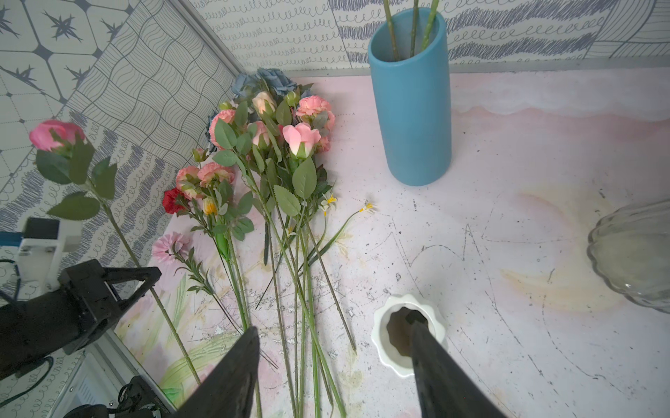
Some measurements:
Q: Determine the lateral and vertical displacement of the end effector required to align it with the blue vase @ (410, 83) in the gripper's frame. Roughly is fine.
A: 0.07 metres right, 0.08 metres up
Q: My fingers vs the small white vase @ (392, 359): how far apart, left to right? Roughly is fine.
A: 0.04 metres right
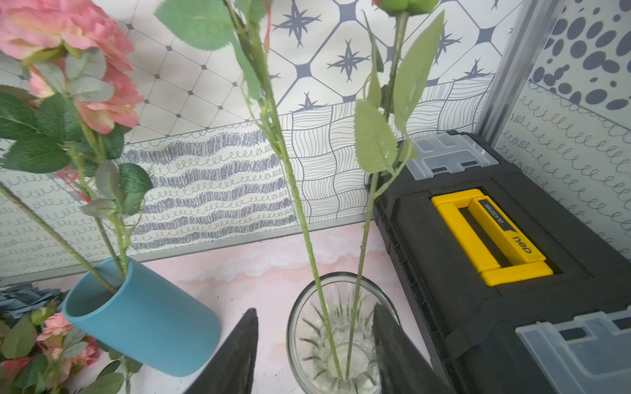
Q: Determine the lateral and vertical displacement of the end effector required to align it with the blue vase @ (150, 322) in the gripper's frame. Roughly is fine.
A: 0.20 metres left, 0.16 metres down
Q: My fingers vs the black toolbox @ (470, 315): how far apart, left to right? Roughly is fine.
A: 0.16 metres right
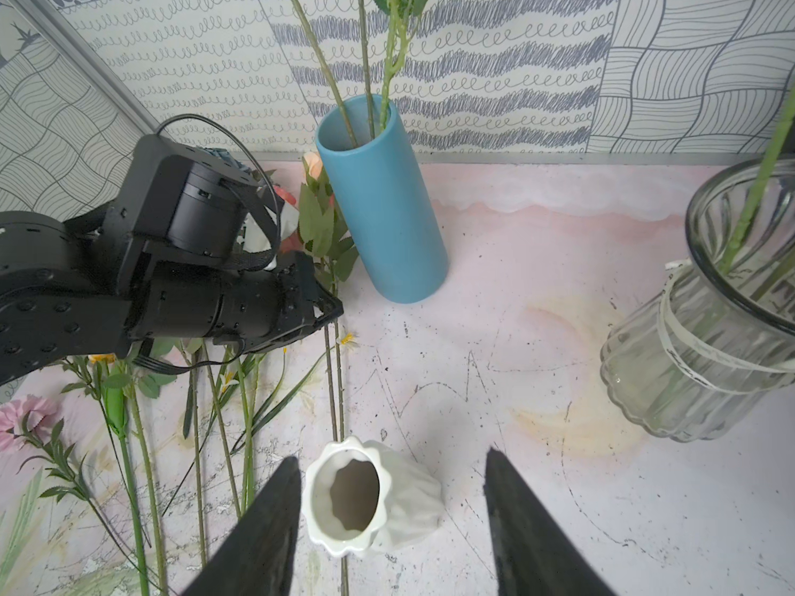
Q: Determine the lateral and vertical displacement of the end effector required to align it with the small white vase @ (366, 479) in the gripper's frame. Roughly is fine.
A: 0.01 metres left, 0.11 metres down
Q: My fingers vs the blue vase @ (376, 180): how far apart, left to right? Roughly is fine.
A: 0.01 metres left
